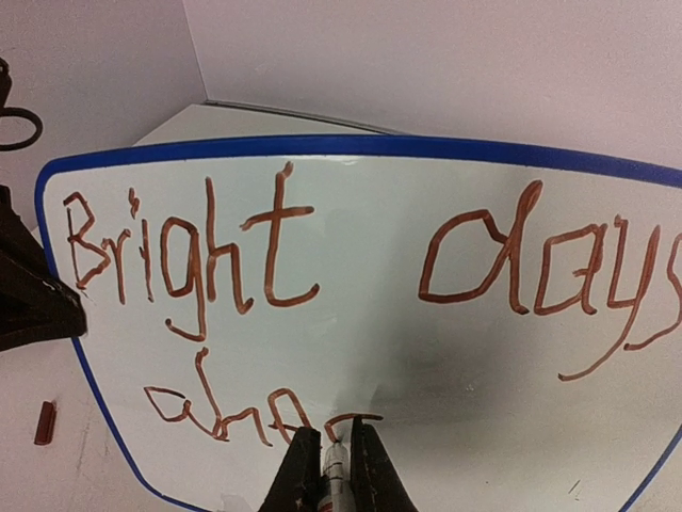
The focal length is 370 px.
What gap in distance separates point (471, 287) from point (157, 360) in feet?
0.40

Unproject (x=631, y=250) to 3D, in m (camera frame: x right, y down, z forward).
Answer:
(0.090, -0.003, 0.086)

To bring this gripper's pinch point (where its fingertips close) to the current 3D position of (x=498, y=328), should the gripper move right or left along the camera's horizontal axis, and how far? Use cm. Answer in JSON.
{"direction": "right", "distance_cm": 4.8}

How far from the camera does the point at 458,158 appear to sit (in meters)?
0.09

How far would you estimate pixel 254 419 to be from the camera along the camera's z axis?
136 mm

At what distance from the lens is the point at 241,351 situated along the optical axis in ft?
0.41

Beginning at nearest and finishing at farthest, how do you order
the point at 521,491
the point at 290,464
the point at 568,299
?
the point at 290,464, the point at 568,299, the point at 521,491

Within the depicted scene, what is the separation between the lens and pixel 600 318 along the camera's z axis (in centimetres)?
9.6

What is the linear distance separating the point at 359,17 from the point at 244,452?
0.49 m

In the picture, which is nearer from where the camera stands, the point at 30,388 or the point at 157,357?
the point at 157,357

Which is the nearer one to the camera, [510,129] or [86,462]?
[86,462]

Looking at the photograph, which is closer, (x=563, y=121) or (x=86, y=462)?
(x=86, y=462)

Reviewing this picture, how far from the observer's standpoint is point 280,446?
5.50 inches

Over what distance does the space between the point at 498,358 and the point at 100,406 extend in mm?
191

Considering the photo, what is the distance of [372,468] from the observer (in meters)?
0.07

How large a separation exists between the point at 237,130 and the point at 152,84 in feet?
0.68

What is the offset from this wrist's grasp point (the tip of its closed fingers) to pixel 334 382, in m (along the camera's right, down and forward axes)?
(-0.002, -0.009, 0.028)

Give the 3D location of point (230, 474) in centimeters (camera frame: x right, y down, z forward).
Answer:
(-5.1, 10.6, 15.5)

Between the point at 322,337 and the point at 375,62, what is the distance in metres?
0.45

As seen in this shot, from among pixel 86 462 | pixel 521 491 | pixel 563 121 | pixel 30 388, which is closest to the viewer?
pixel 521 491

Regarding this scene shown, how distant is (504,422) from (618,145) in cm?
42.1

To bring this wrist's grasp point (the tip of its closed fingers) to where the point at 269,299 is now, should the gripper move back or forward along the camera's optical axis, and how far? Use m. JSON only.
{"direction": "forward", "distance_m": 0.020}

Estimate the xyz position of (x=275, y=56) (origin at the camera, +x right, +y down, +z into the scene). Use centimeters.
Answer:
(-9.4, -32.5, 52.3)

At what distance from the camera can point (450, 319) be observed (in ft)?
0.34

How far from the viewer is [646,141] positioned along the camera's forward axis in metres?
0.32

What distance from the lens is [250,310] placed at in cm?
11.7

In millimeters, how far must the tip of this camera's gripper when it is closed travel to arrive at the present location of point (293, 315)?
42
